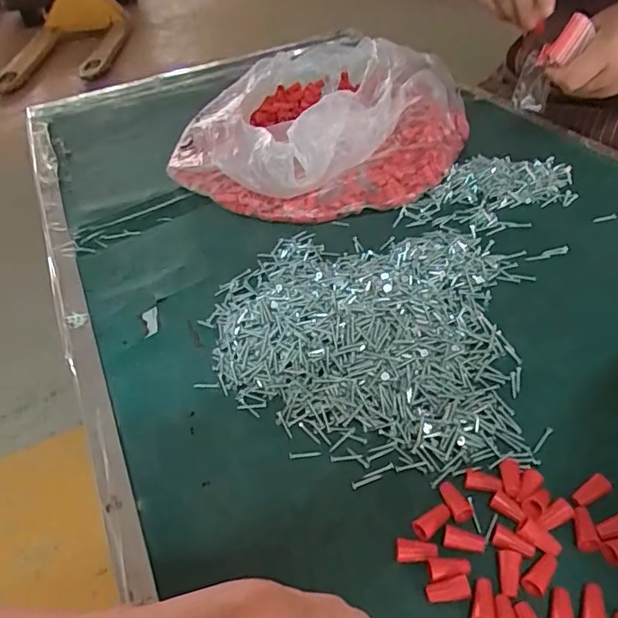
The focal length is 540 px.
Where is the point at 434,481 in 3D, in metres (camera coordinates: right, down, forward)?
(0.078, 0.108, 0.338)

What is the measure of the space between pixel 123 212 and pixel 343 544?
467 millimetres

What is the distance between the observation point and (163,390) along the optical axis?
16.56 inches

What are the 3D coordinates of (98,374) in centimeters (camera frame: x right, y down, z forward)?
(-17.1, 5.3, 44.0)

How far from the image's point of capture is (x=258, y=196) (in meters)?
0.57

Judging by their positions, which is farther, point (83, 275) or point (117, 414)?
point (83, 275)

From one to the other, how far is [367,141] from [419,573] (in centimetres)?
41.8

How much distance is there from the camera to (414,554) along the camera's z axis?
0.986 feet

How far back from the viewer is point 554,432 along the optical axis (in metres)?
0.35

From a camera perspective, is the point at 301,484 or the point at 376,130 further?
the point at 376,130

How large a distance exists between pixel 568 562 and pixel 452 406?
111 mm

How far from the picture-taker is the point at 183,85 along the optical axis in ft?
3.13

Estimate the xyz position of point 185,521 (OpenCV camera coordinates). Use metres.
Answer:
(-0.077, 0.134, 0.340)

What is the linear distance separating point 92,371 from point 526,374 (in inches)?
13.28

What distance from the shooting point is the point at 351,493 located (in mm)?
339

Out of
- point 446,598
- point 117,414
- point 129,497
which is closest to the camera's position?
point 446,598

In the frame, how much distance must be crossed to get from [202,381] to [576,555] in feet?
0.90

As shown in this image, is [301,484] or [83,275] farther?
[83,275]

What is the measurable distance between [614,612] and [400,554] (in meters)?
0.11

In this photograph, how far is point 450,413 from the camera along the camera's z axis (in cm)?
36.0

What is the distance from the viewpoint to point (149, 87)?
36.95 inches

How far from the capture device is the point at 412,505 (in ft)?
1.07

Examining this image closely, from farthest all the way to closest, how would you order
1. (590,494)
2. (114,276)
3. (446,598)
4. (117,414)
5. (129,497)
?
(114,276), (117,414), (129,497), (590,494), (446,598)
